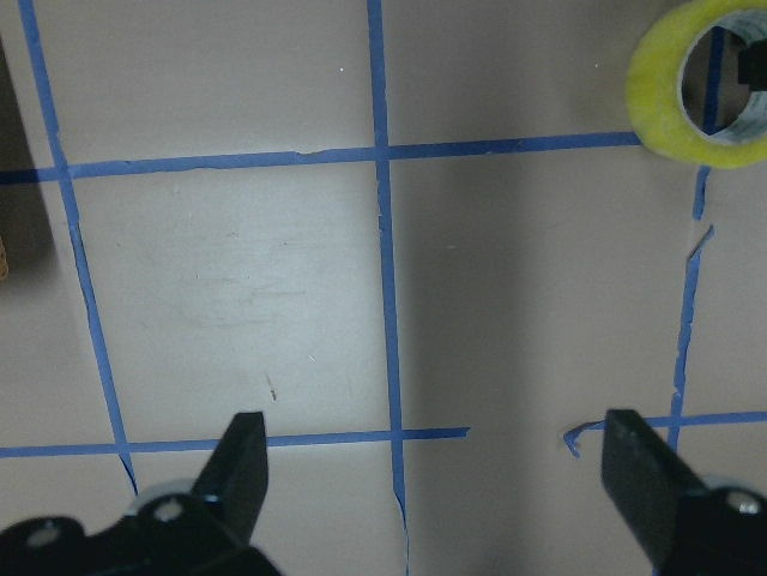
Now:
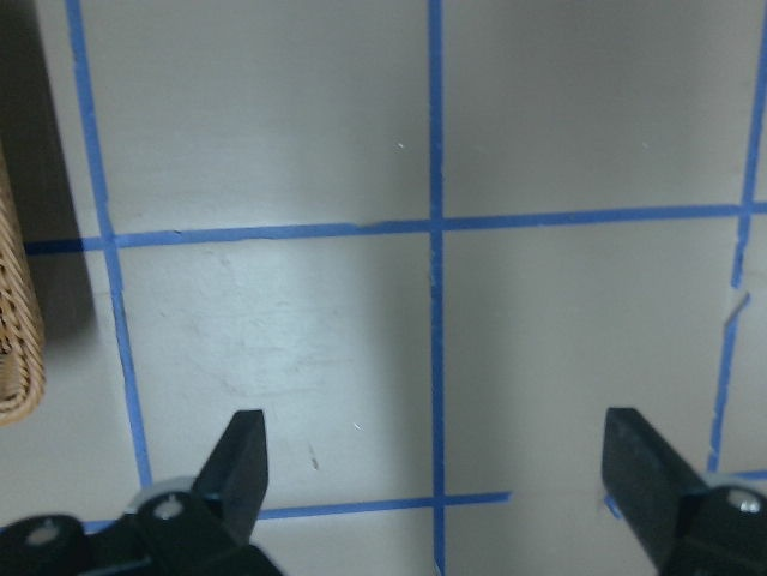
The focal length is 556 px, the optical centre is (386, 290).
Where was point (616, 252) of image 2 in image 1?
[570, 181]
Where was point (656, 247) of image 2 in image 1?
[612, 176]
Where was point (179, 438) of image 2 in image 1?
[139, 367]
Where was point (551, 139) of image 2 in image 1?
[500, 62]
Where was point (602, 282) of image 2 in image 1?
[556, 212]
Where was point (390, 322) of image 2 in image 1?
[339, 253]
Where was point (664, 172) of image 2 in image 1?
[620, 95]
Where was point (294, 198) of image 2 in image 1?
[238, 127]
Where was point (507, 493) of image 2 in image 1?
[465, 429]
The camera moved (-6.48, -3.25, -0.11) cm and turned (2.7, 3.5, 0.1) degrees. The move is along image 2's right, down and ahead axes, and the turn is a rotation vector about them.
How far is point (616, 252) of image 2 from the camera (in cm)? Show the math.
In image 1: (570, 181)
Lens distortion: small
Corrected for the turn = (570, 181) rotated by (-2.7, -3.5, -0.1) degrees = (532, 209)
Parallax in x = 532 − 616 = -84 px
Pixels from centre = 532 − 386 = 146 px
Depth = (focal length × move right − pixels from centre × move ahead) ÷ parallax = (556 × (-6.48) − 146 × (-0.11)) ÷ (-84) = (-3602.88 − (-16.06)) ÷ (-84) = -3586.82 ÷ (-84) = 42.7 cm
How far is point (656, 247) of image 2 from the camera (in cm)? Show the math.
In image 1: (612, 176)
Lens distortion: small
Corrected for the turn = (612, 176) rotated by (-2.7, -3.5, -0.1) degrees = (571, 205)
Parallax in x = 571 − 656 = -85 px
Pixels from centre = 571 − 386 = 185 px
Depth = (focal length × move right − pixels from centre × move ahead) ÷ parallax = (556 × (-6.48) − 185 × (-0.11)) ÷ (-85) = (-3602.88 − (-20.35)) ÷ (-85) = -3582.53 ÷ (-85) = 42.1 cm
